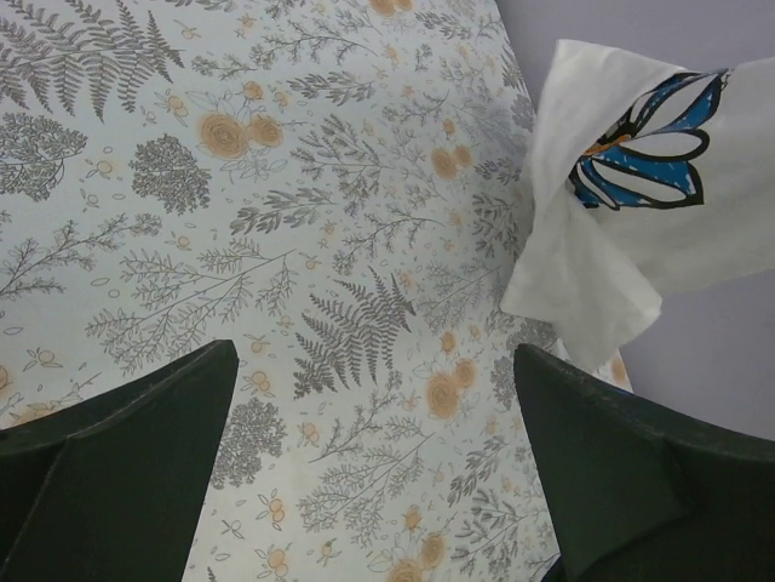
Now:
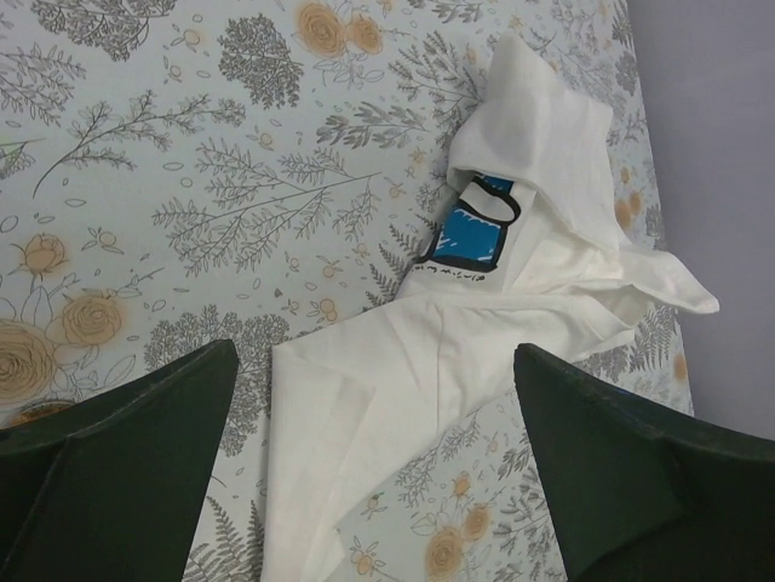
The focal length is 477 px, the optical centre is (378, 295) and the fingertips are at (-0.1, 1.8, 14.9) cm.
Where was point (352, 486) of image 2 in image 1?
[304, 539]
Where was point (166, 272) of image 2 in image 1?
[104, 375]
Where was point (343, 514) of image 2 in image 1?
[298, 566]
